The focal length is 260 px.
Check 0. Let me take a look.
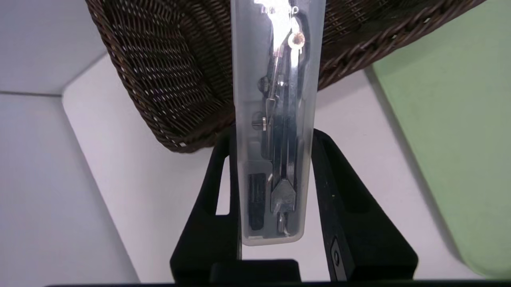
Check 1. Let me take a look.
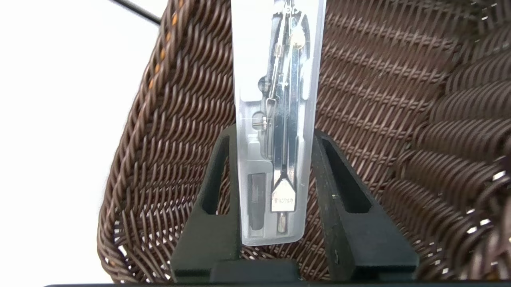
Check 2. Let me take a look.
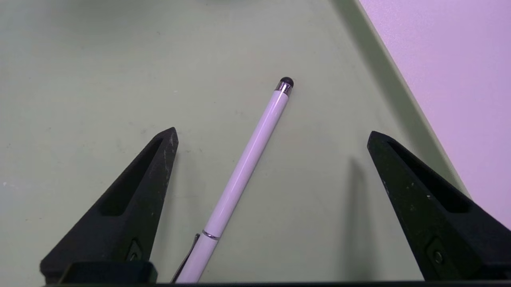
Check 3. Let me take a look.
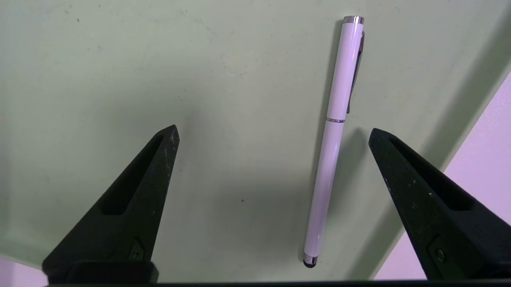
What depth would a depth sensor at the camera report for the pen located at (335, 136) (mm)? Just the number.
127
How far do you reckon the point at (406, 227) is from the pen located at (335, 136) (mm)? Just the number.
50
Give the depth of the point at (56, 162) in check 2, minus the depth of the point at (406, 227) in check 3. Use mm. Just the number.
41
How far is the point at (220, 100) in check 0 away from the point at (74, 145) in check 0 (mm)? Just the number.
276
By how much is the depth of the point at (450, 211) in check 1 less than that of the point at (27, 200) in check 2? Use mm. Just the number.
20
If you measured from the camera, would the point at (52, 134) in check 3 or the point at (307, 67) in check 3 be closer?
point at (307, 67) in check 3
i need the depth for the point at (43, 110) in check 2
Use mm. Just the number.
140
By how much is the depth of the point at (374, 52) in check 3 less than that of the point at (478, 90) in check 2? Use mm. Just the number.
32
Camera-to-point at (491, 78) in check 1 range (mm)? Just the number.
128
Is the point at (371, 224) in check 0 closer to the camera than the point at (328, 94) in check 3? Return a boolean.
True
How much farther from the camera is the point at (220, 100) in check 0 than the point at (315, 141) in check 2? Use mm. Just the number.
163
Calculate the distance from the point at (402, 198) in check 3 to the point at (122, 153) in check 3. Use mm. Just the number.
141
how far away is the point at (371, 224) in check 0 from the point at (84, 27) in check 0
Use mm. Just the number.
396
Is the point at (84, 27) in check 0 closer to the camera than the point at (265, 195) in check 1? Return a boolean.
False
